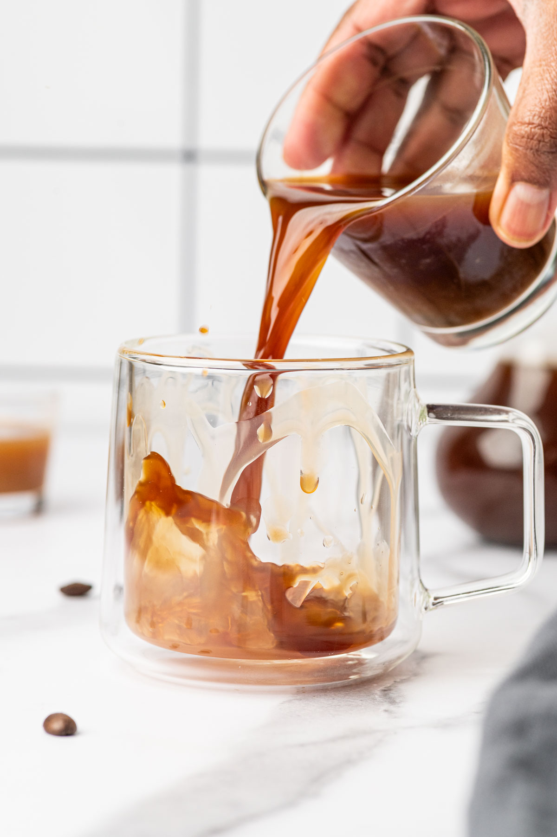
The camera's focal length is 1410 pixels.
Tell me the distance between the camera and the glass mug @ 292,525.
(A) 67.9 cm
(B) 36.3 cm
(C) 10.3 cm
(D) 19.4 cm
B
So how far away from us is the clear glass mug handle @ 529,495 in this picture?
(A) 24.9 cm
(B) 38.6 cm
B
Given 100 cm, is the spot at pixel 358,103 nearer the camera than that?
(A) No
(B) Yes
B
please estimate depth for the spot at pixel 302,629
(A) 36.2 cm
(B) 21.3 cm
A
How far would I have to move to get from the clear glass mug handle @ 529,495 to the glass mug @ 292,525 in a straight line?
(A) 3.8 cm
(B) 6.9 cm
B
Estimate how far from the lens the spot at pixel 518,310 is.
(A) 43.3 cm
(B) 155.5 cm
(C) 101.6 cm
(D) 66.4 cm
A
